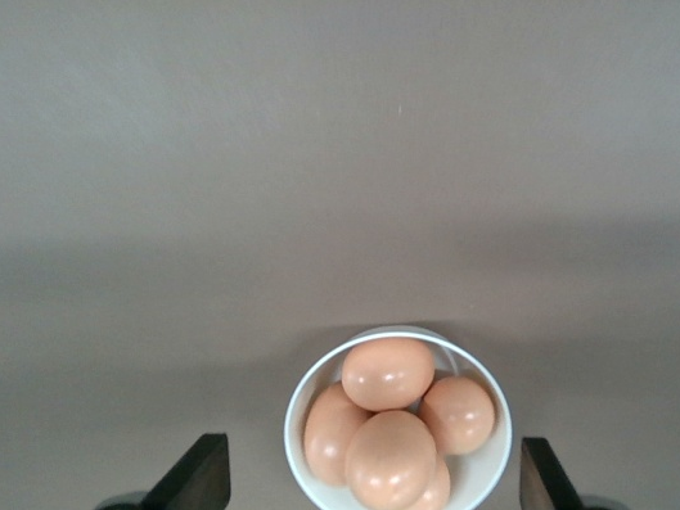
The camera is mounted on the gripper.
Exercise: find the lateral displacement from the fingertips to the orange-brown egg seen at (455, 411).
right: 3.6 cm
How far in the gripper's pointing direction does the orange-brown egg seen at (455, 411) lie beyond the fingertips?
10.6 cm
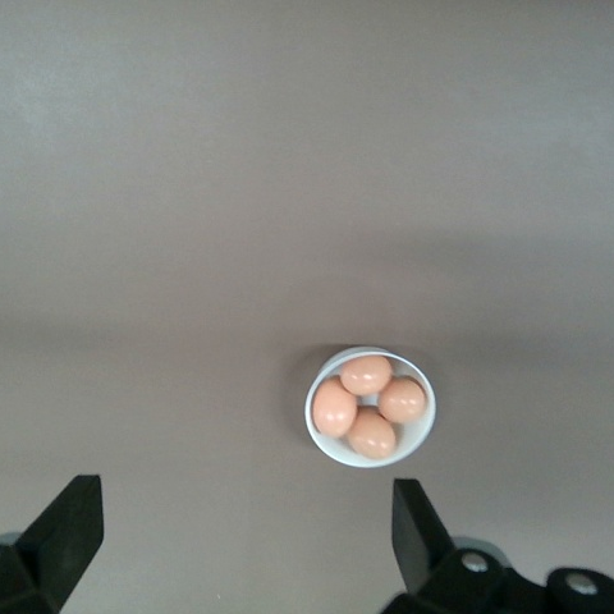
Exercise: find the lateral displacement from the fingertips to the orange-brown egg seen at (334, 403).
right: 6.1 cm
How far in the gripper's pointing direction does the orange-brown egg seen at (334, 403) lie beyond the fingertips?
29.8 cm
